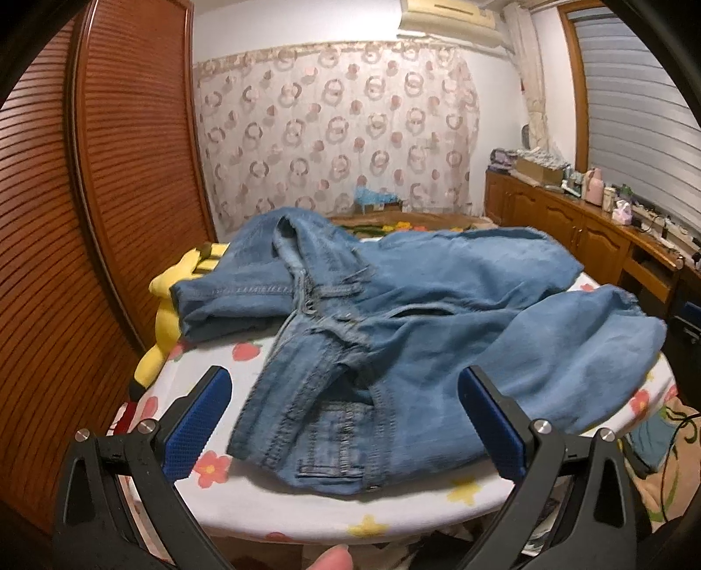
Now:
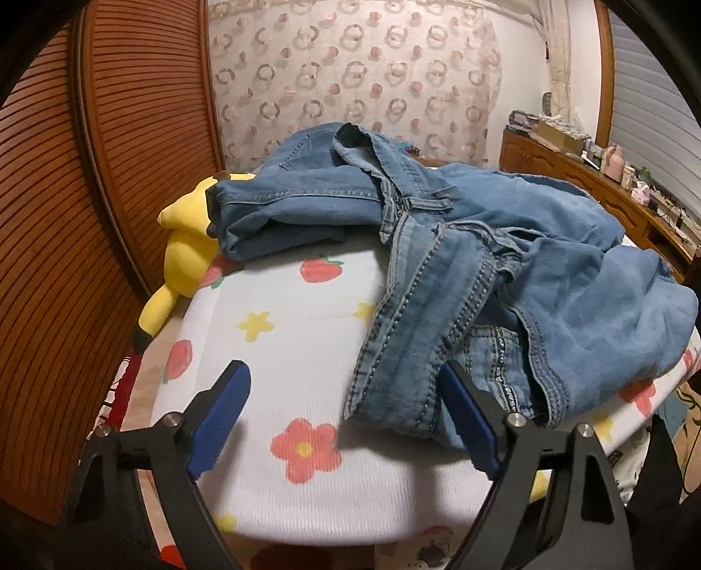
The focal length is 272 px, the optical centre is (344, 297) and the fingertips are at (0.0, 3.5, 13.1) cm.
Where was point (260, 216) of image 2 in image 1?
[201, 312]
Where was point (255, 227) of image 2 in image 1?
[200, 319]
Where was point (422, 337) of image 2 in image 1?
[267, 413]
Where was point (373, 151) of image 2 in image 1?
[298, 243]
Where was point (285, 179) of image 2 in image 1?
[224, 278]
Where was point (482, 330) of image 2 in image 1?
[333, 406]
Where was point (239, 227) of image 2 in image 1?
[190, 319]
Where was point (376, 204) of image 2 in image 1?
[289, 297]
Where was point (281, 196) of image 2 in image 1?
[219, 294]
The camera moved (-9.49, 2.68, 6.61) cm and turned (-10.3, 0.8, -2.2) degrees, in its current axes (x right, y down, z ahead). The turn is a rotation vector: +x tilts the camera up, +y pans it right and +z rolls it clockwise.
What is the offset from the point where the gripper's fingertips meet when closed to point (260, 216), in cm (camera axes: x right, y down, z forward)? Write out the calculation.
In image 1: (201, 312)
Lens distortion: too large to triangulate
Estimated depth: about 21.0 cm
Right of the camera: about -6.9 cm
Down from the camera: about -6.7 cm
Offset = (right, down, depth) - fingertips = (-6.9, -6.7, 21.0) - (0.0, 3.5, 13.1) = (-6.9, -10.2, 7.9) cm
Between the fingers? no
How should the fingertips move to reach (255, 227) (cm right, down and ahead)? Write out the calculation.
In image 1: (200, 319)
Lens distortion: too large to triangulate
Estimated depth: about 21.4 cm
Right of the camera: about -7.4 cm
Down from the camera: about -5.8 cm
Offset = (right, down, depth) - fingertips = (-7.4, -5.8, 21.4) - (0.0, 3.5, 13.1) = (-7.4, -9.3, 8.3) cm
Between the fingers? no
